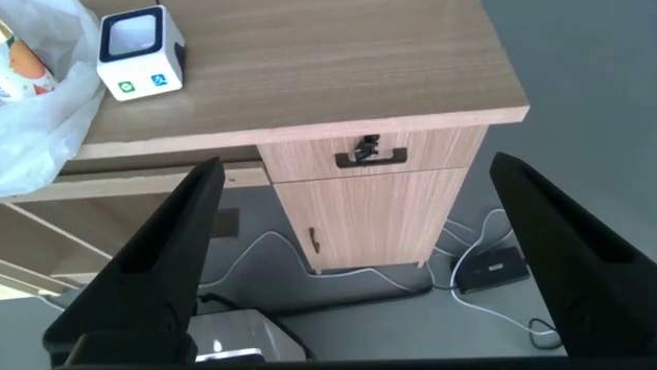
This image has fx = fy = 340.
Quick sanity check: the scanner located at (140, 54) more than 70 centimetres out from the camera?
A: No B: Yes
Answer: A
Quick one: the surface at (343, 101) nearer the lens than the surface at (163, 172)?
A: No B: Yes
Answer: B
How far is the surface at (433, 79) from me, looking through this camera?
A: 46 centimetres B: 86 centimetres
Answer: A
